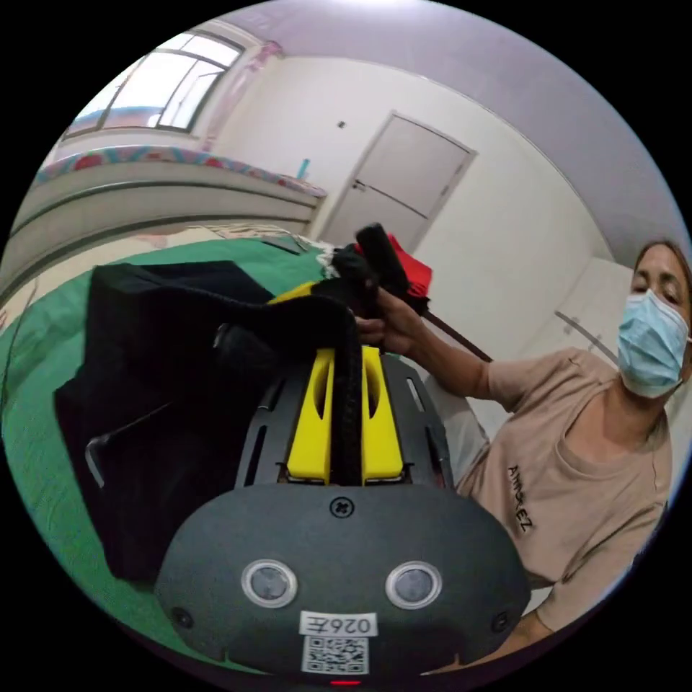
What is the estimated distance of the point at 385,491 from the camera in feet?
0.163

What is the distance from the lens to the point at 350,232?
258.1 cm

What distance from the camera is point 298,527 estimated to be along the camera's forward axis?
41 millimetres

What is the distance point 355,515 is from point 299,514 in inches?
0.60

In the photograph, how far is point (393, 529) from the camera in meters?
0.041

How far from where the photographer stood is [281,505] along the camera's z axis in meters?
0.045

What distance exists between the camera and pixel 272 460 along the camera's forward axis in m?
0.064

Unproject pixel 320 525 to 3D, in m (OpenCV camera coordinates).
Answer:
(-0.007, 0.046, 0.042)

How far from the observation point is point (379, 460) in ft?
0.214

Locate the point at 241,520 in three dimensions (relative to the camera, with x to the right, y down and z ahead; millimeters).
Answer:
(-30, 47, 40)

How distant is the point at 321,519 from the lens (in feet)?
0.141

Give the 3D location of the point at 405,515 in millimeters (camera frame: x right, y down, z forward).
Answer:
(16, 44, 43)

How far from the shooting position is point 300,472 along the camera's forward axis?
61mm
